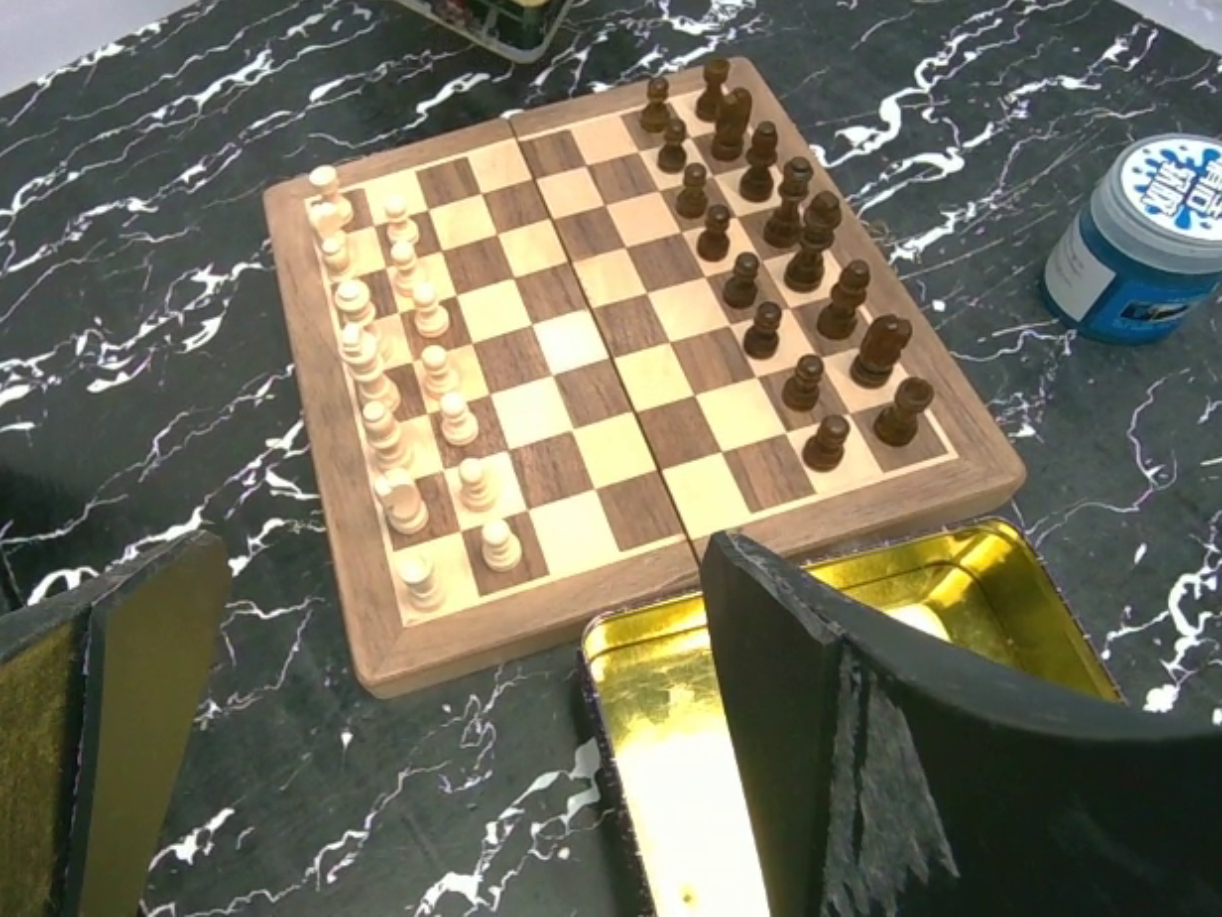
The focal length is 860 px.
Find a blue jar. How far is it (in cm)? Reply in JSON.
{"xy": [1183, 211], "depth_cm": 35.3}
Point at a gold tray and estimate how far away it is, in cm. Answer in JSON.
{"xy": [961, 580], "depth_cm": 34.6}
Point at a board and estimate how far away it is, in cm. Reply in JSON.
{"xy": [639, 445], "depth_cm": 37.5}
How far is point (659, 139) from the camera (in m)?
0.463
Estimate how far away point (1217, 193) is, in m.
0.355
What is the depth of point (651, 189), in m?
0.446
